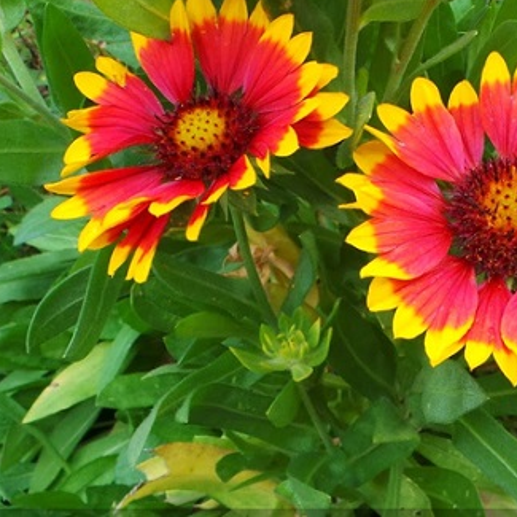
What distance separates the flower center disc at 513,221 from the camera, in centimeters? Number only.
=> 32.0
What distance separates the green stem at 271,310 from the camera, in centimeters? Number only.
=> 35.5
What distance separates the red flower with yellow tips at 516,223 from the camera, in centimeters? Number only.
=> 31.9
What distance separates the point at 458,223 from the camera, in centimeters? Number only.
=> 32.4
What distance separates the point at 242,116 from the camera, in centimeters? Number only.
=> 32.1
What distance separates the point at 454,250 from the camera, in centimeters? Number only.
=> 32.2
